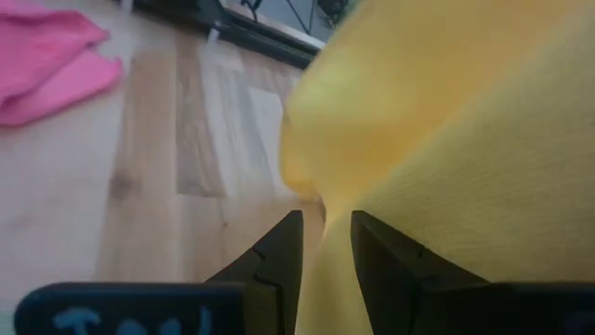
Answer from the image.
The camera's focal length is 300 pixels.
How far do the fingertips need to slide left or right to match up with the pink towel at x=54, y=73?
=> Maybe 20.3 centimetres to the left.
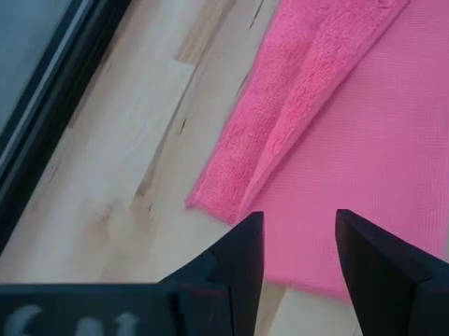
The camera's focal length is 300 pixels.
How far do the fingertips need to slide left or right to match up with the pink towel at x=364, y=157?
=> Maybe 5.0 centimetres to the right.
